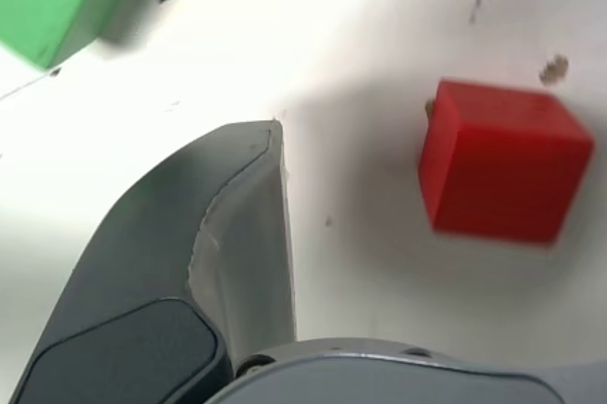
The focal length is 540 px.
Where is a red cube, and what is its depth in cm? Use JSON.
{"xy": [506, 154], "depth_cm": 16.0}
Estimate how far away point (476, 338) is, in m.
0.25
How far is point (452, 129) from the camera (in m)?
0.17
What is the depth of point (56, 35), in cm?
16.0
